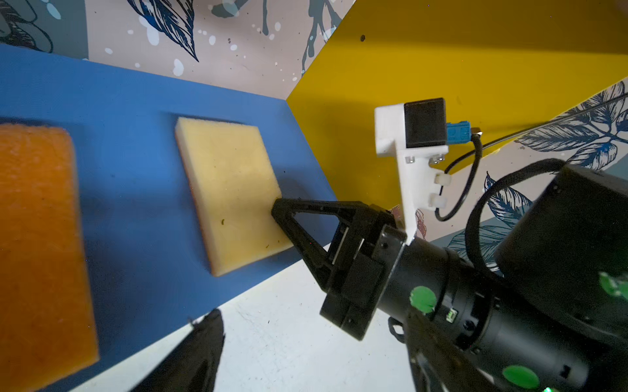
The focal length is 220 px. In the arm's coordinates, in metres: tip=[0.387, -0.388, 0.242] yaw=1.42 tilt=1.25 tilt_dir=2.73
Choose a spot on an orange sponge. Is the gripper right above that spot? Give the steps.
Orange sponge: pixel (51, 281)
Going straight down, the gripper lands at: (232, 344)
Error right in the picture ≈ -0.094 m
Error up in the picture ≈ 0.013 m
Picture right, in the arm's axes = (cos(yaw), sin(yaw)) = (cos(1.42), sin(1.42)) = (0.150, 0.989)
Picture up, in the arm's axes = (-sin(yaw), cos(yaw)) = (-0.989, 0.150)
Move = error right × picture right + error up × picture up = -0.094 × (0.150, 0.989) + 0.013 × (-0.989, 0.150) = (-0.027, -0.091) m
Goal = tip + move = (0.387, -0.388) + (-0.027, -0.091) = (0.360, -0.479) m
Distance to move = √((-0.027)² + (-0.091)²) = 0.095 m
Lined up (within 0.02 m)? 0.095 ≥ 0.02, so no
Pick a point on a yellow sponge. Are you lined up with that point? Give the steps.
Yellow sponge: pixel (234, 185)
Going straight down, the gripper lands at: (232, 344)
Error right in the picture ≈ -0.031 m
Error up in the picture ≈ 0.096 m
Picture right, in the arm's axes = (cos(yaw), sin(yaw)) = (cos(1.42), sin(1.42)) = (0.150, 0.989)
Picture up, in the arm's axes = (-sin(yaw), cos(yaw)) = (-0.989, 0.150)
Move = error right × picture right + error up × picture up = -0.031 × (0.150, 0.989) + 0.096 × (-0.989, 0.150) = (-0.100, -0.016) m
Goal = tip + move = (0.387, -0.388) + (-0.100, -0.016) = (0.287, -0.404) m
Distance to move = √((-0.100)² + (-0.016)²) = 0.101 m
Lined up (within 0.02 m)? 0.101 ≥ 0.02, so no
